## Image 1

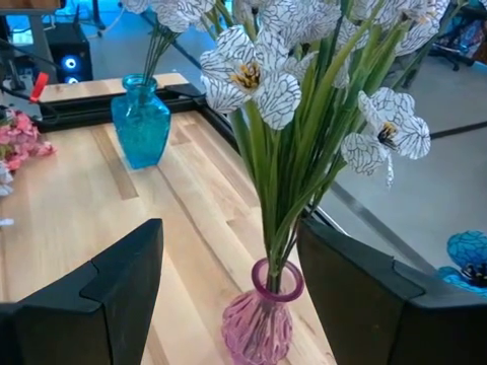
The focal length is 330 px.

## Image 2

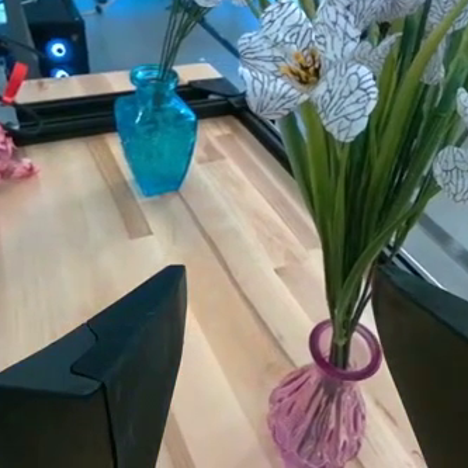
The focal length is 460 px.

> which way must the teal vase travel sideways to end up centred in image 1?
right
